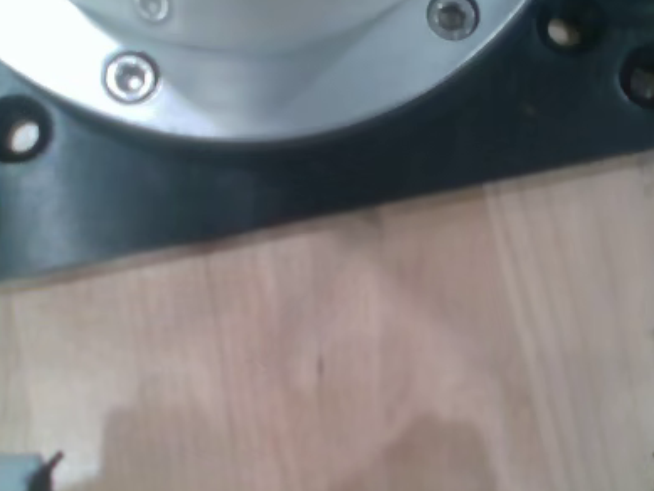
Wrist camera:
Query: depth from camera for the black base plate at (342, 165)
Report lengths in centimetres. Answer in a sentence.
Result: Measured from the camera, the black base plate at (342, 165) is 17.8cm away.
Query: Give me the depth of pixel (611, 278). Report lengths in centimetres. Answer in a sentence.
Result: Looking through the camera, pixel (611, 278) is about 17.9cm away.
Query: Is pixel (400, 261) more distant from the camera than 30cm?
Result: no
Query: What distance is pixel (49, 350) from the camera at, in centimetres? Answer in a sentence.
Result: Pixel (49, 350) sits 18.0cm from the camera.
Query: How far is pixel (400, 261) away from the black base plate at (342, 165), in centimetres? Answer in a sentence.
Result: The 3D distance between pixel (400, 261) and the black base plate at (342, 165) comes to 2.0cm.
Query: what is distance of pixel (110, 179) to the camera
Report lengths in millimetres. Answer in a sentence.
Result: Pixel (110, 179) lies at roughly 178mm from the camera.
